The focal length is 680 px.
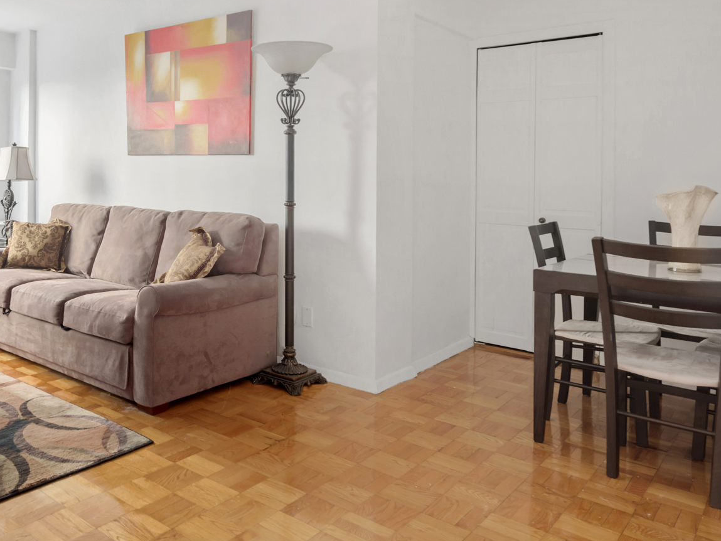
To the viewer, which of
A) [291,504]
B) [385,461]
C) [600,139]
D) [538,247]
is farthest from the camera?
[600,139]

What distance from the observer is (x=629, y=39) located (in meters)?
4.31

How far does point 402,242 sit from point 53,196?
10.3ft

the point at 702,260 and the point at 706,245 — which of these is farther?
the point at 706,245

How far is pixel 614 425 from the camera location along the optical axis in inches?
120

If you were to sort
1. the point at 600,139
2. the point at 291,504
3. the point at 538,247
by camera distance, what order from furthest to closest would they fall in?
1. the point at 600,139
2. the point at 538,247
3. the point at 291,504

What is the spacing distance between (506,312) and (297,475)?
2.54m

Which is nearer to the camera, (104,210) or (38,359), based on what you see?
(38,359)

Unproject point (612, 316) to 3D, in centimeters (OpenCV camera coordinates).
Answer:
(94, 15, 304)

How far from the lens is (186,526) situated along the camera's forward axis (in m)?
2.36

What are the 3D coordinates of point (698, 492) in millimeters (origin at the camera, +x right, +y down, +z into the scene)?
(1195, 792, 3060)

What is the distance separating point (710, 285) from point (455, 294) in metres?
2.04

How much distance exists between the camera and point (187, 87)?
433 centimetres

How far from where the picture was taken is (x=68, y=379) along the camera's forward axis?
146 inches

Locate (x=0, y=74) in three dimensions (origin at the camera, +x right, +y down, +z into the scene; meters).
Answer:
(-3.30, -1.78, 5.53)

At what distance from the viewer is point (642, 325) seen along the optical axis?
3765mm

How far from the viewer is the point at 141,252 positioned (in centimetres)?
422

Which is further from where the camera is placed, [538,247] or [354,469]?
[538,247]

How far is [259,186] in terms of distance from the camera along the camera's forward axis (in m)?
4.17

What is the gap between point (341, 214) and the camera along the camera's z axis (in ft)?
12.9

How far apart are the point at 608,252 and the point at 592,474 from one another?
88 cm

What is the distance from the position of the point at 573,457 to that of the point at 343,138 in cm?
187

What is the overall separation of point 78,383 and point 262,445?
1.26 metres
